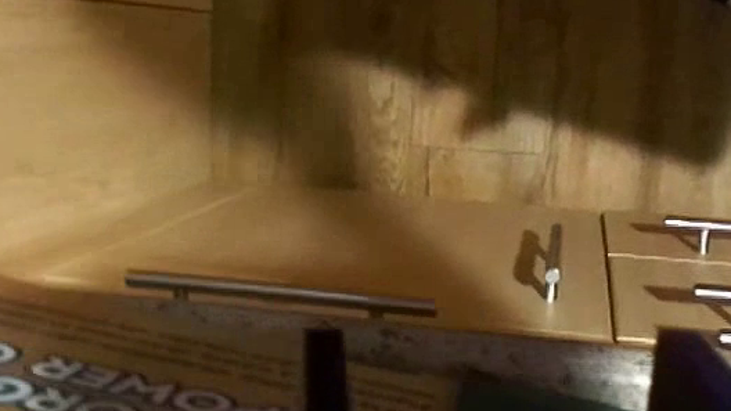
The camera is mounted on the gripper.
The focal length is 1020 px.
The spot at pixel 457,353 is 0.0 cm above the counter.
